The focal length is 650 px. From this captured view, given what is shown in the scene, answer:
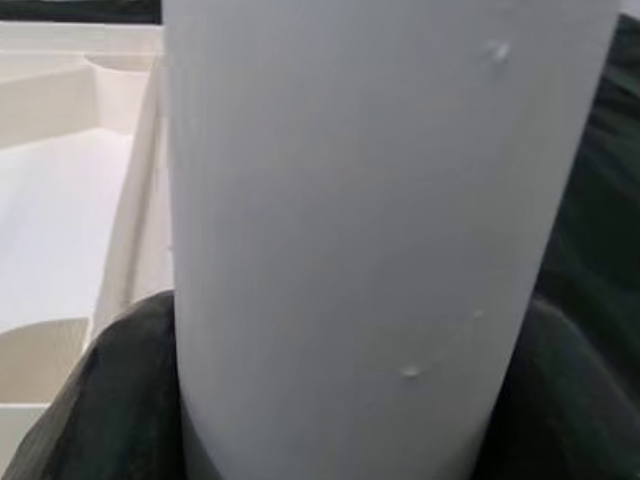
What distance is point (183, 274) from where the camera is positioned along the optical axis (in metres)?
0.063

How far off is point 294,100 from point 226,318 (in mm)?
21

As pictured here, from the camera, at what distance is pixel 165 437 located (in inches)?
2.43

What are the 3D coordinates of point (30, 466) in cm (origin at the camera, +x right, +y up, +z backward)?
(-2.7, -2.1, -5.8)

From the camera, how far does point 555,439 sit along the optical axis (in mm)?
64

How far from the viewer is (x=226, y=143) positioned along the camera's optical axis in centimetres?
5.4

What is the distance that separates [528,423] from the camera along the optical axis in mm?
65

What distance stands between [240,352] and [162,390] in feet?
0.036

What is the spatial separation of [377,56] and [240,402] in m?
0.033

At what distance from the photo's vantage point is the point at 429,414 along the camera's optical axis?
0.058 m

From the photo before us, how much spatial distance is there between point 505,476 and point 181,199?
0.142 ft

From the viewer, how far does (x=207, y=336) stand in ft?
0.201

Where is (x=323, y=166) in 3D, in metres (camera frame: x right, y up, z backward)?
(0.000, 0.006, -0.053)

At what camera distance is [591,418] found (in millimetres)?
65

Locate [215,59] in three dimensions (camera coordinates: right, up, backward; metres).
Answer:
(-0.009, 0.015, -0.053)

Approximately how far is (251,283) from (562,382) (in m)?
0.034

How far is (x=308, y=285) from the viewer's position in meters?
0.055
